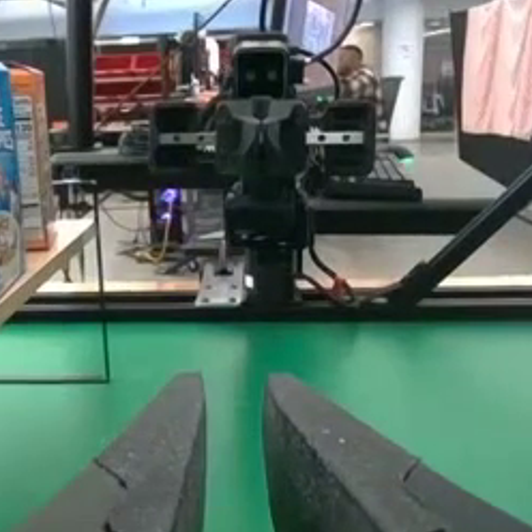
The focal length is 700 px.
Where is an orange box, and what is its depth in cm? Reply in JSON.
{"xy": [28, 82], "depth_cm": 45.6}
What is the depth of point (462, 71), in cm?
515.8
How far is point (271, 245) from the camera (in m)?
0.76
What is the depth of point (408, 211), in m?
1.13
